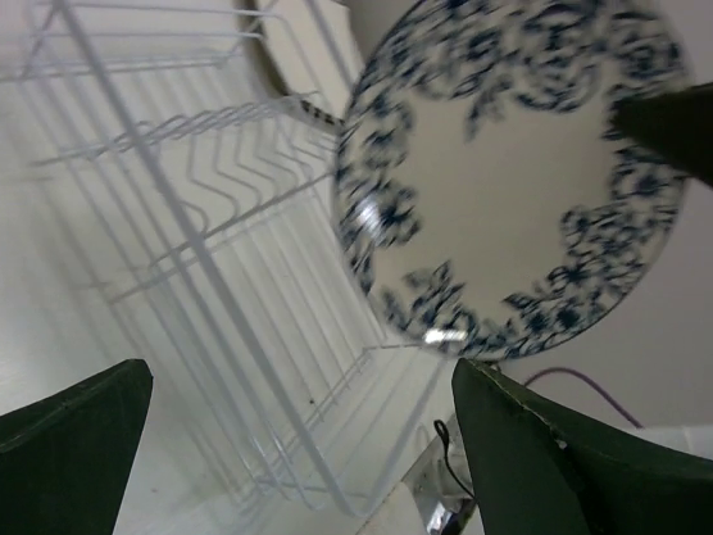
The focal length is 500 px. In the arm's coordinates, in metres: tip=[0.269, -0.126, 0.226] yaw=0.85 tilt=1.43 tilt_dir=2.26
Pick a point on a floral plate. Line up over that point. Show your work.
Floral plate: pixel (500, 217)
Spot straight below the gripper: (4, 463)
Error right in the image ≈ 0.134 m
Error up in the image ≈ 0.123 m
Image right, in the arm's axes = (cos(yaw), sin(yaw)) = (cos(0.85), sin(0.85)) = (0.660, 0.751)
Image up, in the arm's axes = (-sin(yaw), cos(yaw)) = (-0.751, 0.660)
Move = error right × image right + error up × image up = 0.134 × (0.660, 0.751) + 0.123 × (-0.751, 0.660) = (-0.004, 0.182) m
New position = tip + move = (0.269, -0.126) + (-0.004, 0.182) = (0.265, 0.056) m
Distance to move = √((-0.004)² + 0.182²) = 0.182 m
Already lined up (within 0.02 m)? 0.182 ≥ 0.02, so no
